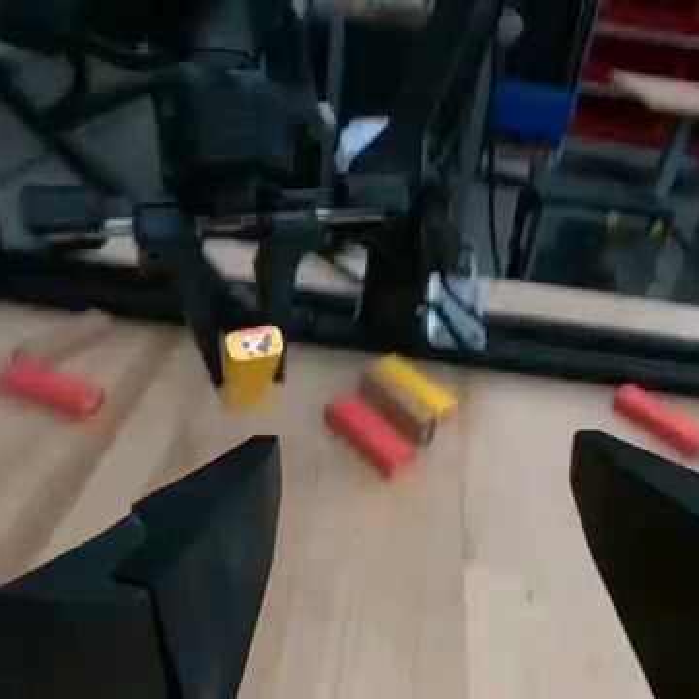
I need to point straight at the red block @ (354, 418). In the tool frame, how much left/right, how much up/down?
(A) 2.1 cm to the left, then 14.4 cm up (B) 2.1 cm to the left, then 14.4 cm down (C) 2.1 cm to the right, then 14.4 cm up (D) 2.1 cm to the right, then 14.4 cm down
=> B
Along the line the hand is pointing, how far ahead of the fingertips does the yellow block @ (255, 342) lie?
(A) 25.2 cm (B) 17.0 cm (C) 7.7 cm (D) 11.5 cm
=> B
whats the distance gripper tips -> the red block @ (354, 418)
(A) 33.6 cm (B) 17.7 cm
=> A
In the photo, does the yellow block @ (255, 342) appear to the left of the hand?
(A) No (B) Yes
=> B
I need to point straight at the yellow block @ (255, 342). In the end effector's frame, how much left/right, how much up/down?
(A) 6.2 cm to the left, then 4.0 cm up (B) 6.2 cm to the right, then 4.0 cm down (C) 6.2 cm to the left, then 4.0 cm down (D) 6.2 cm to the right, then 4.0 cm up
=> C
